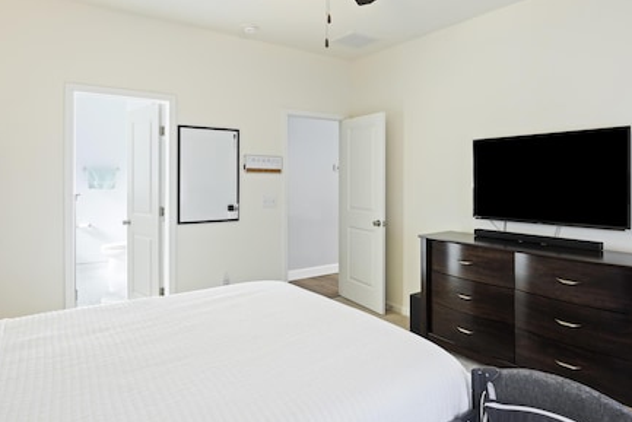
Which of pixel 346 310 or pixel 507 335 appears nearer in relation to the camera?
pixel 346 310

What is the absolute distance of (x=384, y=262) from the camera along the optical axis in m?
4.36

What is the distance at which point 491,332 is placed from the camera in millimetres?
2999

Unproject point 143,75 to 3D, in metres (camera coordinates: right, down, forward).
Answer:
(-1.50, -1.20, 3.70)

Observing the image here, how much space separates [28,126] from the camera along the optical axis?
327 centimetres

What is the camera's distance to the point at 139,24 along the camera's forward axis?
12.0 feet

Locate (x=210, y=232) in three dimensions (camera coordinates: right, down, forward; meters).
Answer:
(-1.00, 0.20, 4.12)

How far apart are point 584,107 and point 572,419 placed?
2.36 metres

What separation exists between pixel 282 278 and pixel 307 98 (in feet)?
6.47

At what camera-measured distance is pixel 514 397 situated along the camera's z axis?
146 centimetres

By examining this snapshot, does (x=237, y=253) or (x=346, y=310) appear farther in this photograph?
(x=237, y=253)

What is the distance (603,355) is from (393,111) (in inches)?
113

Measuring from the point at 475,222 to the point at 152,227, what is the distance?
2.94 m

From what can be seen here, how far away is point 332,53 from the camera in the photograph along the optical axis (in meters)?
4.61

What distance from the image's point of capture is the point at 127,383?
1402mm

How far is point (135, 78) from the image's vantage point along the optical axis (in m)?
3.66

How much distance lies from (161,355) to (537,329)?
2284mm

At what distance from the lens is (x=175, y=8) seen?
11.3ft

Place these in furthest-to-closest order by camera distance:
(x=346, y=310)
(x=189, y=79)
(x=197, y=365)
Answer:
(x=189, y=79), (x=346, y=310), (x=197, y=365)

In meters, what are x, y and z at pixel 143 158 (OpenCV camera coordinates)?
(-1.66, -0.52, 4.13)

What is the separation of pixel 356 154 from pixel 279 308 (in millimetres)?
2839

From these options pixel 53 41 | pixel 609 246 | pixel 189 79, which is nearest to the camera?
pixel 609 246

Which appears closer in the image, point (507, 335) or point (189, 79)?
point (507, 335)
